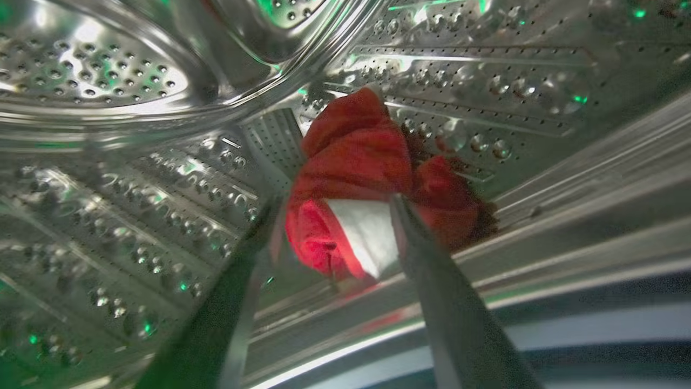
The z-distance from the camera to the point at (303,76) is 0.334 m.
